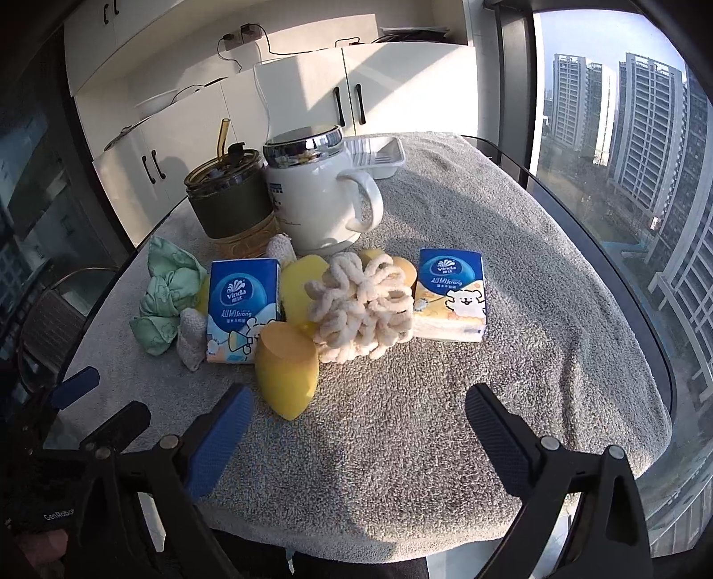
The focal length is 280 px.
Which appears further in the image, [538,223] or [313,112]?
[313,112]

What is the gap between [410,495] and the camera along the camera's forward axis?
124 millimetres

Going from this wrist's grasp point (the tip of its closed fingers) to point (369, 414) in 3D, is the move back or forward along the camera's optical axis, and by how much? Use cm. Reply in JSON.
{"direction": "forward", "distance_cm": 3.3}

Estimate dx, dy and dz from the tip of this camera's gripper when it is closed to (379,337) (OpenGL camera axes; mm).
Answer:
(13, 18, -46)

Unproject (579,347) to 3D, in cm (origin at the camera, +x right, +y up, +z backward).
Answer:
(17.5, -3.0, -16.1)

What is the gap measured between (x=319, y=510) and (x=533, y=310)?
217 mm

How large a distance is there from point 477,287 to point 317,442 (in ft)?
0.499

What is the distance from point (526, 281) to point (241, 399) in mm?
244

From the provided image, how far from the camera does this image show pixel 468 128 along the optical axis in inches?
25.90

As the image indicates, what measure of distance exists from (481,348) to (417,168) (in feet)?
1.173

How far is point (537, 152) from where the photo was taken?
610 mm

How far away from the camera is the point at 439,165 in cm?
42.0

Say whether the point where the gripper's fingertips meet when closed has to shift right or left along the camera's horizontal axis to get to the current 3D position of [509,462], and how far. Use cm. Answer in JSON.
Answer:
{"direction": "right", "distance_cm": 4.7}

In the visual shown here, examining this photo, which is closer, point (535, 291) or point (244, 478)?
point (244, 478)

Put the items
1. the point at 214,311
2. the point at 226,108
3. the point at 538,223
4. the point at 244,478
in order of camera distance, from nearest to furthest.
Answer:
the point at 244,478 < the point at 214,311 < the point at 538,223 < the point at 226,108

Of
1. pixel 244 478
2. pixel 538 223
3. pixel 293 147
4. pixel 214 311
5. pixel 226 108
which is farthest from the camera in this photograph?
pixel 226 108

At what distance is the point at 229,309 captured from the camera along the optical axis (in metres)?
0.176

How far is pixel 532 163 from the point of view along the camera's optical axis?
0.642 m

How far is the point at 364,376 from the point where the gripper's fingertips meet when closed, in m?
0.052

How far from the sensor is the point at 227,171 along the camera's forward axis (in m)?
0.233

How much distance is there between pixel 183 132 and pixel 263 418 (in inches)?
39.33

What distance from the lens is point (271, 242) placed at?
210mm

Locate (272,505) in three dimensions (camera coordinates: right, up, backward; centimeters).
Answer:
(-5.1, -11.7, -12.6)

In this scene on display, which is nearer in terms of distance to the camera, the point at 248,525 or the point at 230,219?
the point at 248,525

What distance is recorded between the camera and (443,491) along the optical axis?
0.403 ft

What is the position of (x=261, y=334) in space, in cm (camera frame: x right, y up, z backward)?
(-5.7, -1.5, -15.3)

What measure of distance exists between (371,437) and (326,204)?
0.194 m
